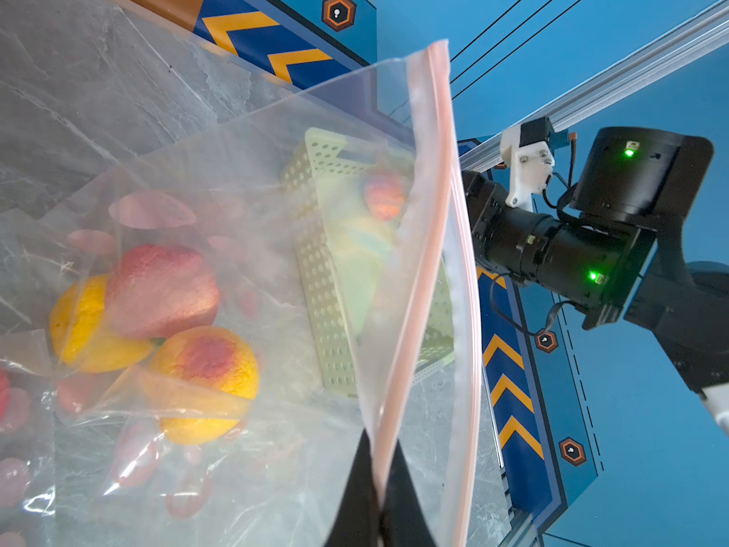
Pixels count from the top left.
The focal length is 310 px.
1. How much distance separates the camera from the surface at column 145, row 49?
0.334 metres
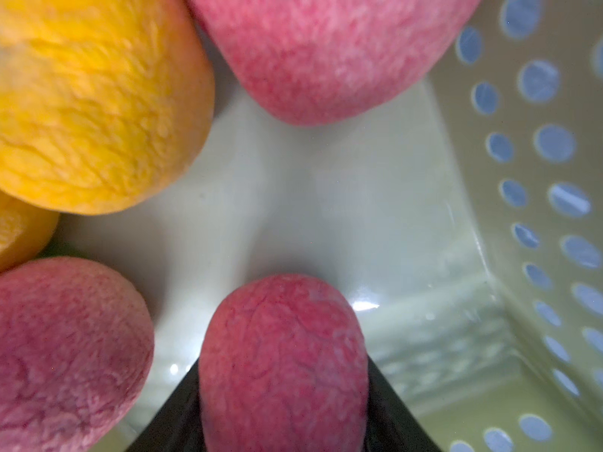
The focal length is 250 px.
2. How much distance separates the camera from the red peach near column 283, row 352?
0.068 metres
